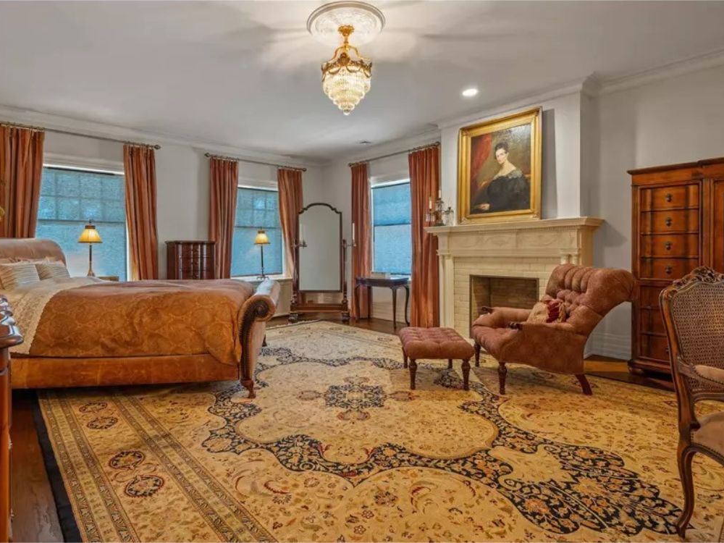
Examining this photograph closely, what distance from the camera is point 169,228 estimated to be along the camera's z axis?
5.82 metres

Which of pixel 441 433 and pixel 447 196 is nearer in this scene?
pixel 441 433

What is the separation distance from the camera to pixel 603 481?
204cm

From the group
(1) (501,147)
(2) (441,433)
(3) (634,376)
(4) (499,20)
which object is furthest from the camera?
(1) (501,147)

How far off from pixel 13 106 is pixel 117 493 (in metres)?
4.71

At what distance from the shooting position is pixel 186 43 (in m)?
3.21

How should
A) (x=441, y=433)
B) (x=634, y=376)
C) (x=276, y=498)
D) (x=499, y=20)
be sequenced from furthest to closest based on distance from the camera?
1. (x=634, y=376)
2. (x=499, y=20)
3. (x=441, y=433)
4. (x=276, y=498)

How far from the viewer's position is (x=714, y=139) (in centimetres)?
389

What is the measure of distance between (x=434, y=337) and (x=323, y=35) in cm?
252

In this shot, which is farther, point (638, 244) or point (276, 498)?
point (638, 244)

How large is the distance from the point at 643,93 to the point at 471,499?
428cm

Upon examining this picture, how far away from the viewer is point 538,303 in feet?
12.4

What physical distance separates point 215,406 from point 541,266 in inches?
141

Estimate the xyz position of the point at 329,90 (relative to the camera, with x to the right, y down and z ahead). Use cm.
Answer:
(-25, -136, 309)

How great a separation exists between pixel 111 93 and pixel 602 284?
192 inches

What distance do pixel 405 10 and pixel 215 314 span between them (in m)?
2.54

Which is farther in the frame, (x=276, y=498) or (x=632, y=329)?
(x=632, y=329)

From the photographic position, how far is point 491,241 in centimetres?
496

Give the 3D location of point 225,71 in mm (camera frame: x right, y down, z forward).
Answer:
(-1263, -1844, 3738)

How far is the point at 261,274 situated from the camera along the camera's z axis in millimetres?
6892

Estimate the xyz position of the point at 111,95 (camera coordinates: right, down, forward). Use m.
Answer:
(-2.63, -1.84, 4.18)

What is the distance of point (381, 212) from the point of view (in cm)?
681

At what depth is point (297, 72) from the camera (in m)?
3.82
